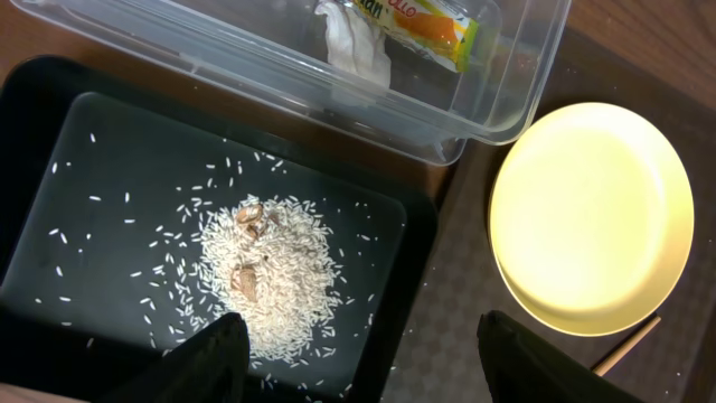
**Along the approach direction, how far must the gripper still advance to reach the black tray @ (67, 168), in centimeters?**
15.6

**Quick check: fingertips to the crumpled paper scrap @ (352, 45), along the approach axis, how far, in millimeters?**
190

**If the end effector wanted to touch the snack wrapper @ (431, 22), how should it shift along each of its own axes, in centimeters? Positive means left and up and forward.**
(-5.1, 7.3, 22.0)

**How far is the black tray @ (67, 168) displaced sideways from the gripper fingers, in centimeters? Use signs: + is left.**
19.7

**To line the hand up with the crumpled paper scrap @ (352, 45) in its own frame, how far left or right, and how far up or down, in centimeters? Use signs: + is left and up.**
(0.5, 6.0)

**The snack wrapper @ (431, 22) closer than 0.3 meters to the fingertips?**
Yes.

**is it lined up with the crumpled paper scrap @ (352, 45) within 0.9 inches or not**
No.

